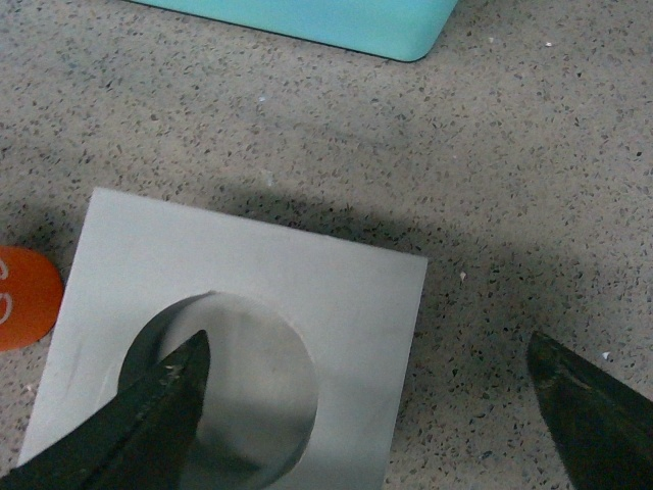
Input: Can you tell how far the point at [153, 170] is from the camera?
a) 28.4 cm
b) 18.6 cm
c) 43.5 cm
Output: b
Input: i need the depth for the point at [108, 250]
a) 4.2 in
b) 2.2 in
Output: a
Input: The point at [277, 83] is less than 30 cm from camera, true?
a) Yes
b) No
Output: a
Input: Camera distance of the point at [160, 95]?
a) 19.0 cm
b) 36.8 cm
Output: a
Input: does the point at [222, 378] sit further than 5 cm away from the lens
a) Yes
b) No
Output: a
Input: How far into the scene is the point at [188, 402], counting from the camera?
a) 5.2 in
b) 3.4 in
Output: b
